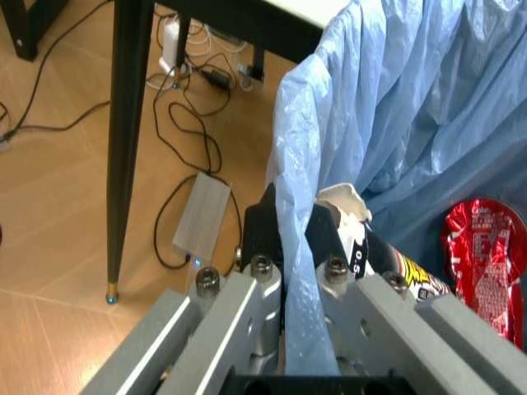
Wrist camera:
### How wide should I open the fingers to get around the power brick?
About 12.9 cm.

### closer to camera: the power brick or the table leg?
The table leg.

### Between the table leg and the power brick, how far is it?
About 51.3 cm.

